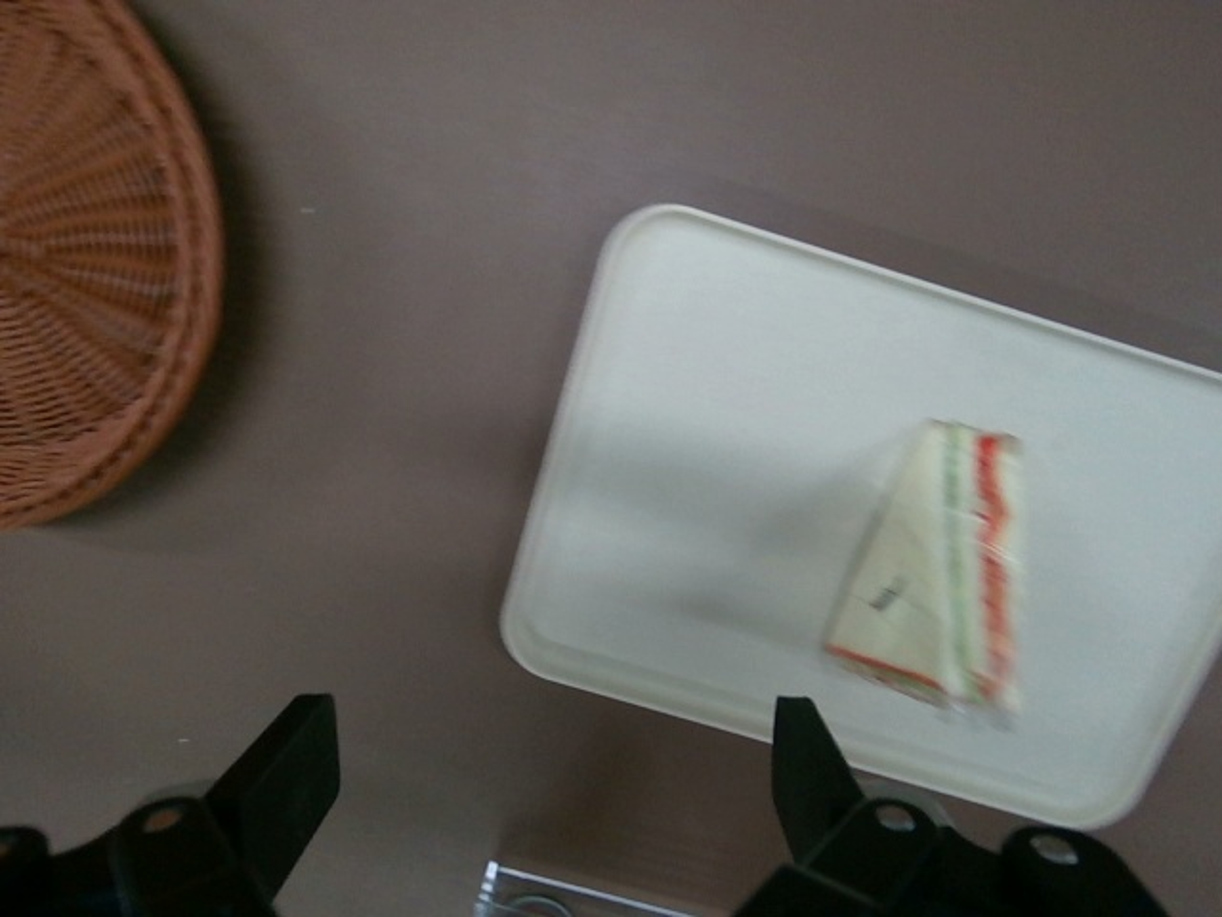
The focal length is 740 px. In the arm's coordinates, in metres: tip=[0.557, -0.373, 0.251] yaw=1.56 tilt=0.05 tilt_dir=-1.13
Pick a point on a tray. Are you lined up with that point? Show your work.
Tray: pixel (705, 383)
Going straight down, the gripper lands at: (611, 480)
Offset right in the image ≈ 0.050 m
Offset up in the image ≈ 0.053 m
Image right, in the arm's axes = (cos(yaw), sin(yaw)) = (cos(1.56), sin(1.56)) = (0.011, 1.000)
Image up, in the arm's axes = (-sin(yaw), cos(yaw)) = (-1.000, 0.011)
Move = offset right · image right + offset up · image up = 0.050 · (0.011, 1.000) + 0.053 · (-1.000, 0.011) = (-0.052, 0.051) m
Target = tip + move = (0.557, -0.373) + (-0.052, 0.051) = (0.505, -0.322) m
Length of the move = √((-0.052)² + 0.051²) = 0.073 m
Lined up (within 0.02 m)? 0.073 ≥ 0.02, so no
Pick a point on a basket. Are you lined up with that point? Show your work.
Basket: pixel (96, 287)
Going straight down, the gripper lands at: (611, 480)
Offset right in the image ≈ -0.266 m
Offset up in the image ≈ 0.106 m
Image right, in the arm's axes = (cos(yaw), sin(yaw)) = (cos(1.56), sin(1.56)) = (0.011, 1.000)
Image up, in the arm's axes = (-sin(yaw), cos(yaw)) = (-1.000, 0.011)
Move = offset right · image right + offset up · image up = -0.266 · (0.011, 1.000) + 0.106 · (-1.000, 0.011) = (-0.109, -0.265) m
Target = tip + move = (0.557, -0.373) + (-0.109, -0.265) = (0.448, -0.638) m
Length of the move = √((-0.109)² + (-0.265)²) = 0.287 m
Lined up (within 0.02 m)? 0.287 ≥ 0.02, so no
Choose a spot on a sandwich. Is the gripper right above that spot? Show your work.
Sandwich: pixel (938, 572)
Going straight down, the gripper lands at: (611, 480)
Offset right in the image ≈ 0.177 m
Offset up in the image ≈ -0.049 m
Image right, in the arm's axes = (cos(yaw), sin(yaw)) = (cos(1.56), sin(1.56)) = (0.011, 1.000)
Image up, in the arm's axes = (-sin(yaw), cos(yaw)) = (-1.000, 0.011)
Move = offset right · image right + offset up · image up = 0.177 · (0.011, 1.000) + (-0.049) · (-1.000, 0.011) = (0.051, 0.176) m
Target = tip + move = (0.557, -0.373) + (0.051, 0.176) = (0.608, -0.197) m
Length of the move = √(0.051² + 0.176²) = 0.183 m
Lined up (within 0.02 m)? 0.183 ≥ 0.02, so no
